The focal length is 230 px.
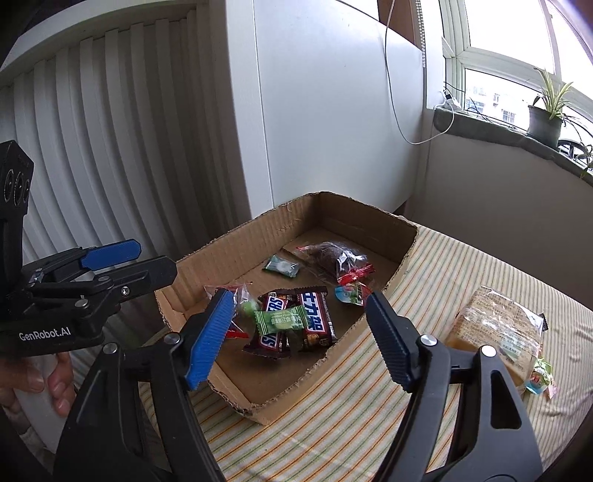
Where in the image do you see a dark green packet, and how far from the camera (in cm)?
(280, 265), 28.1 cm

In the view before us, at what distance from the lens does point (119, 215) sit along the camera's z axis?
26.2 cm

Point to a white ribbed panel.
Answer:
(92, 148)

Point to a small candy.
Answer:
(539, 378)

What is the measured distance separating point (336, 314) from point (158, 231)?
293 millimetres

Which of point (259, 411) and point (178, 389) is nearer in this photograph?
point (178, 389)

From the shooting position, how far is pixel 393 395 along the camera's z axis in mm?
145

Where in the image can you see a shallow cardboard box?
[404, 256]

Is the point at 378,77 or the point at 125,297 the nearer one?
the point at 125,297

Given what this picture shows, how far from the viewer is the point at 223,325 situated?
97mm

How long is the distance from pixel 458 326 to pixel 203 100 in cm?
38.2

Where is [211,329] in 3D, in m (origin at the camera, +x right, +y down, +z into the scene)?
(-0.036, 0.040, 0.085)

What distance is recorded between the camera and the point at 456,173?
0.579 metres

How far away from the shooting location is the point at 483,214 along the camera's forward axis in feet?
1.802

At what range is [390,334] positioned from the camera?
0.080m

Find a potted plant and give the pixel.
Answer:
[545, 122]

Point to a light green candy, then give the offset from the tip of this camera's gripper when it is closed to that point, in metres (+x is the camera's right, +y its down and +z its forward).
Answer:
[283, 321], offset (-0.014, 0.040, 0.061)

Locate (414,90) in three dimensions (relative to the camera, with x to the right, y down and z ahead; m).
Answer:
(0.326, -0.403, 0.484)

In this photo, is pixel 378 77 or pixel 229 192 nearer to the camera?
pixel 229 192

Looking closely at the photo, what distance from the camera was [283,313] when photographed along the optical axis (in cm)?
19.7

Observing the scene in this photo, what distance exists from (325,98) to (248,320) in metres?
0.304

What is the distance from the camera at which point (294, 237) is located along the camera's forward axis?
12.92 inches

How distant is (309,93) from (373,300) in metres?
0.273
